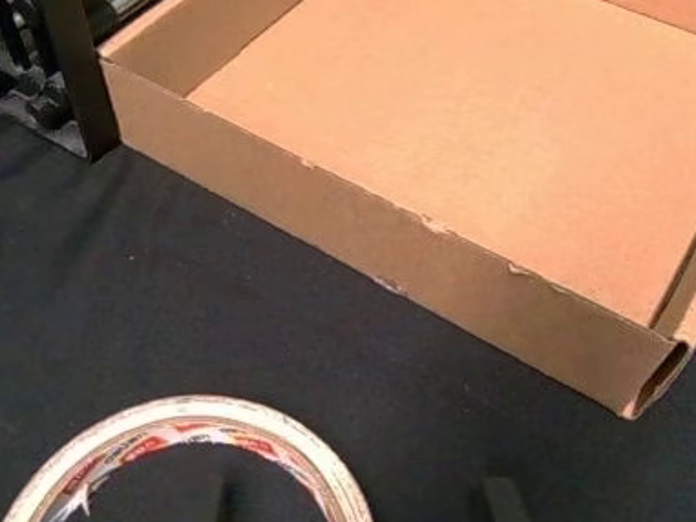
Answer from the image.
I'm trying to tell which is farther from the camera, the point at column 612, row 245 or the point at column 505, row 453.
point at column 612, row 245
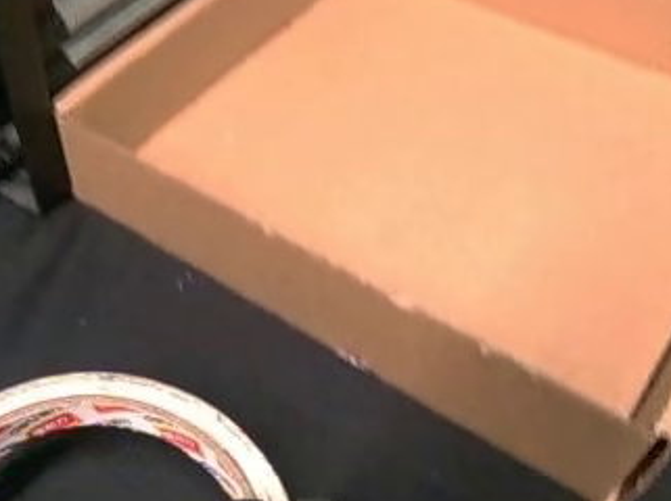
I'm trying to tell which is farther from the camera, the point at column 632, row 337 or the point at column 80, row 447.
point at column 632, row 337
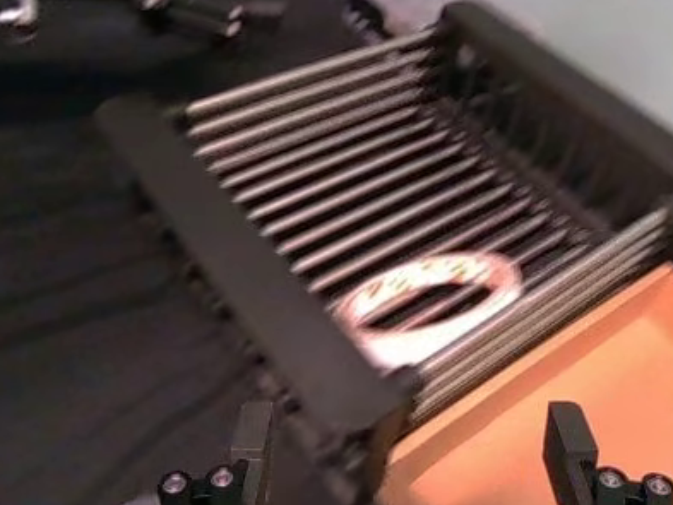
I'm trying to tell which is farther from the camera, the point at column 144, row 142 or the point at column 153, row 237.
point at column 153, row 237
